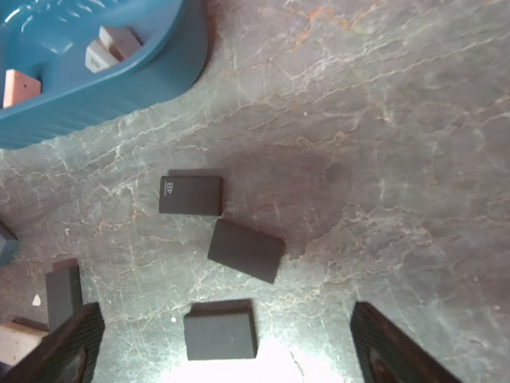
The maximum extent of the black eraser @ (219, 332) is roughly 4.6 cm.
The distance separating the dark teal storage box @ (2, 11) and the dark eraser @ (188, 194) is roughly 26.5 cm.
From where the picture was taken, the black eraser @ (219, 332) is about 15.8 cm away.
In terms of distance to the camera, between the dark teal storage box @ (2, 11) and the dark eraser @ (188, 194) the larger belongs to the dark teal storage box.
